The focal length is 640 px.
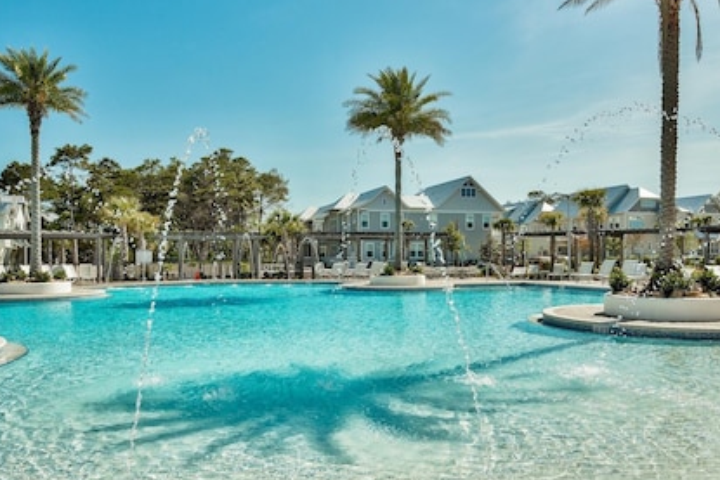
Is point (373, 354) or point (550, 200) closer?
point (373, 354)

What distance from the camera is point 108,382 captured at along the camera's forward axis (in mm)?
9612

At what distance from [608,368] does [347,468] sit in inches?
257

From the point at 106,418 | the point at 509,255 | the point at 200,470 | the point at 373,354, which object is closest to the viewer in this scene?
the point at 200,470

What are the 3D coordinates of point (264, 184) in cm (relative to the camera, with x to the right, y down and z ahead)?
(-1042, -599, 6895)

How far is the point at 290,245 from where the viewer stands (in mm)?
43668

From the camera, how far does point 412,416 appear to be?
25.4 ft

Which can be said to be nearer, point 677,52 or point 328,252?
point 677,52

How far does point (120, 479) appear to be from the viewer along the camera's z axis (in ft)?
18.2

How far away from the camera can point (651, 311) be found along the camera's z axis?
16.0 m

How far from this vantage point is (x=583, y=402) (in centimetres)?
844

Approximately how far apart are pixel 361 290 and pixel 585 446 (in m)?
23.7

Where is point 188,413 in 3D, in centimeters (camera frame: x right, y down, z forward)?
(-216, 217, 782)

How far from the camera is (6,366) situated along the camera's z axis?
11.0 metres

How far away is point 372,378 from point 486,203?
2045 inches

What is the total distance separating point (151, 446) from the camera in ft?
21.3

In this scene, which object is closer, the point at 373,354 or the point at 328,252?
the point at 373,354

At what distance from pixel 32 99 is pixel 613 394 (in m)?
26.7

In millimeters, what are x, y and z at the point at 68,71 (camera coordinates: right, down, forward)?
(-12964, -7468, 27859)

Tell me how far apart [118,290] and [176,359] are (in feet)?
68.4

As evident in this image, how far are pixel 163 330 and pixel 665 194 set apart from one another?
13.4m

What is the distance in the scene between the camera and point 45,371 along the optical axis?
10507mm

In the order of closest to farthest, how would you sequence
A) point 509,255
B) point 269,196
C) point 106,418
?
point 106,418 → point 509,255 → point 269,196
